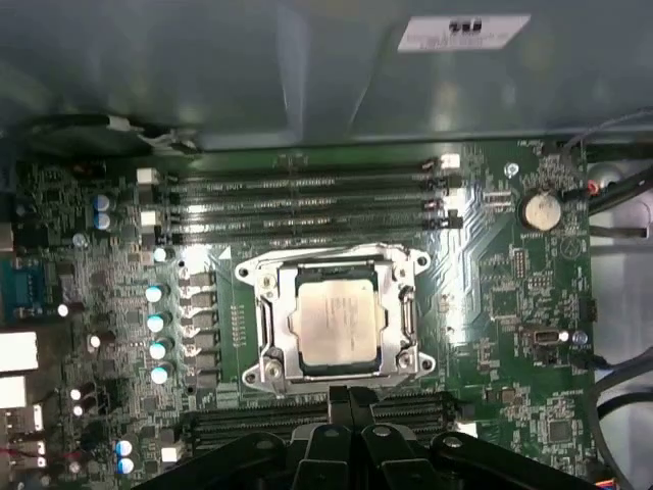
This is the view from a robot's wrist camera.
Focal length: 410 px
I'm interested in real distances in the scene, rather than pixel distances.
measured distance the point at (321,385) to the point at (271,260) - 71mm
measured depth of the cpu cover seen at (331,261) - 210mm
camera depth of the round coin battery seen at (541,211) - 214mm
